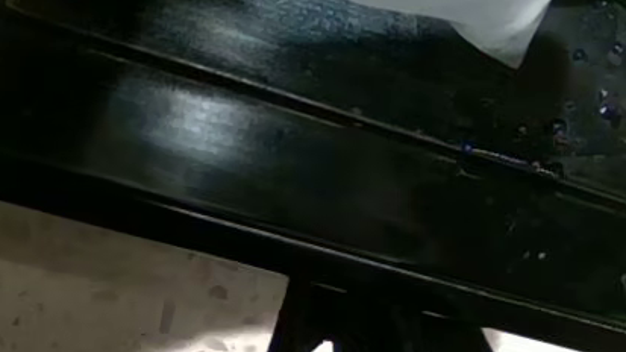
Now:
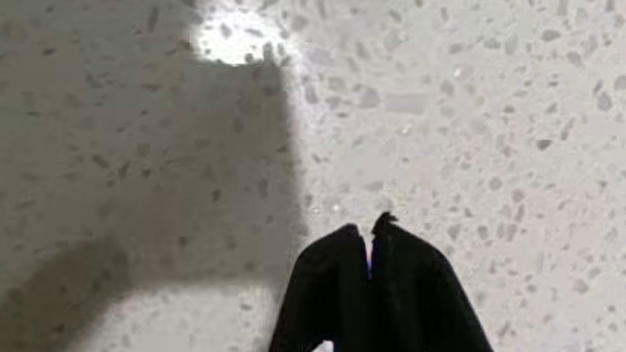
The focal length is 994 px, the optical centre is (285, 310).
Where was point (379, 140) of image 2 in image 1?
out of view
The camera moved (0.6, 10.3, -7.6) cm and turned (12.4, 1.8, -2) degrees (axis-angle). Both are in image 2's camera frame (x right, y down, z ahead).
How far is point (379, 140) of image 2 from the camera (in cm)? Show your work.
Match in image 1: out of view, so can't triangulate
Depth by eye ~ 25.4 cm
